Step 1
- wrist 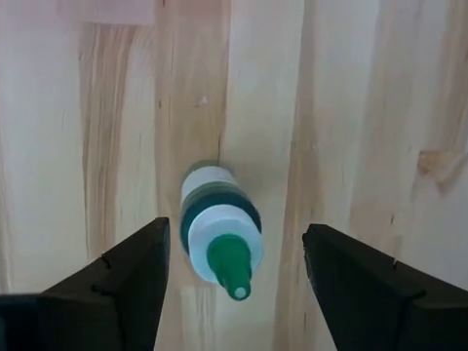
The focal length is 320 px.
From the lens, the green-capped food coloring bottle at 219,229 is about 11.1 cm away.
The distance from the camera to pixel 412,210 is 23.2 cm.
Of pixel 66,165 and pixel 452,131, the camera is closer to pixel 66,165.
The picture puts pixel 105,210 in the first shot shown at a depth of 19.7 cm.
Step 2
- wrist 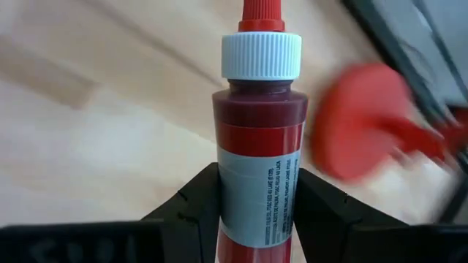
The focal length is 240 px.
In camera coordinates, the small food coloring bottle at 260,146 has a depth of 7.6 cm.
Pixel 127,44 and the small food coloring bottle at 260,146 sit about 14.3 cm from each other.
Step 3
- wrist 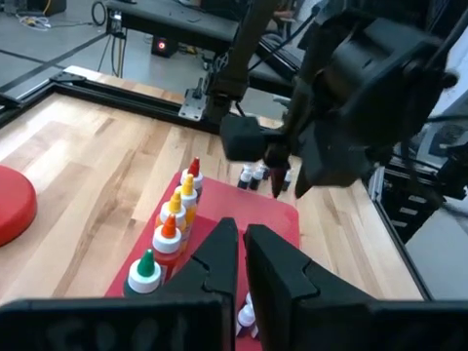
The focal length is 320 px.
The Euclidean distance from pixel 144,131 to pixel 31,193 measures 29.6 cm.
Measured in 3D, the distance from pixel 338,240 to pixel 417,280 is 13.2 cm.
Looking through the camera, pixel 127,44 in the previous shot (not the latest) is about 16.8 cm away.
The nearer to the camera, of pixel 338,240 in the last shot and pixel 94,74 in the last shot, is pixel 338,240 in the last shot.
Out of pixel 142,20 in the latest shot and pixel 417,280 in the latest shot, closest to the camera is pixel 417,280 in the latest shot.
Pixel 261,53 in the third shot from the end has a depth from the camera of 19.2 cm.
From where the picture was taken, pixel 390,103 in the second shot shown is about 28.3 cm away.
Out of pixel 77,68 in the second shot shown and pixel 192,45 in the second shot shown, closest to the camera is pixel 77,68 in the second shot shown.
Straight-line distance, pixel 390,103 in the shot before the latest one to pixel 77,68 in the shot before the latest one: 31.9 cm.
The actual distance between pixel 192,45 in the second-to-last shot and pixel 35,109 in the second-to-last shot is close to 11.6 cm.
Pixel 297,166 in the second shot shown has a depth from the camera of 8.5 cm.
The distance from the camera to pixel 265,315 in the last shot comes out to 7.9 cm.
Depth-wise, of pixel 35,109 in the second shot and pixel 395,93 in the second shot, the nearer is pixel 35,109 in the second shot.
